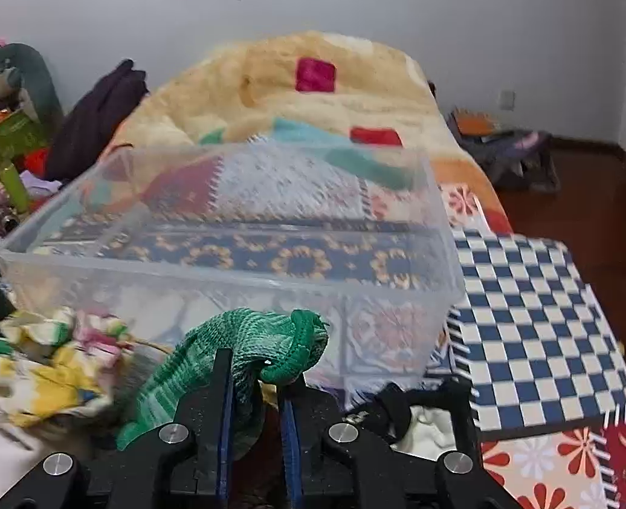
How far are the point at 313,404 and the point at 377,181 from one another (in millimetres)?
222

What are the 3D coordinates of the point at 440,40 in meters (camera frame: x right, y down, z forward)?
(0.589, -0.924, 1.375)

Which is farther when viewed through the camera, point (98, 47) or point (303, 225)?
point (98, 47)

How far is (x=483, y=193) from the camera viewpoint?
44.8 centimetres

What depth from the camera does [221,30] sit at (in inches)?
53.57

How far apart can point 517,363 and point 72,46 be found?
1982 mm

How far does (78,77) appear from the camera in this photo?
4.656 feet

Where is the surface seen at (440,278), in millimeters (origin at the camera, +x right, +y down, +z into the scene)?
(59, 10, 164)

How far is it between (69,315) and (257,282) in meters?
0.101

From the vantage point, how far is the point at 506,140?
4.120ft

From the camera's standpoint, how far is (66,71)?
1.387 m

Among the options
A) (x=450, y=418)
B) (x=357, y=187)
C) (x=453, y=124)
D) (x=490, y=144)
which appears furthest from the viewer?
(x=453, y=124)

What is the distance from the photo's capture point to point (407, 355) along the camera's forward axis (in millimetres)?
162

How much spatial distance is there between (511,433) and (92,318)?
0.728ft

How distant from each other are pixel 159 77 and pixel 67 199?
5.110 ft

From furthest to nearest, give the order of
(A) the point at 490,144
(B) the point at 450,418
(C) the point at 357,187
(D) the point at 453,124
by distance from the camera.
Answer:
(D) the point at 453,124, (A) the point at 490,144, (C) the point at 357,187, (B) the point at 450,418

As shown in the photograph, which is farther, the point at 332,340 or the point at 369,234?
the point at 369,234

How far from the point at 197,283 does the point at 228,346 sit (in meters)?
0.049

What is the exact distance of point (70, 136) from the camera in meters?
0.786

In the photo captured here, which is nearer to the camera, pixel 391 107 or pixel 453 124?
pixel 391 107

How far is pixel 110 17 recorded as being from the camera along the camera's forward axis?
49.33 inches

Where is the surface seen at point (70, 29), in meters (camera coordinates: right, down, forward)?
(-1.076, -1.098, 1.250)

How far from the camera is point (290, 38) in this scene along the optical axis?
77.0cm
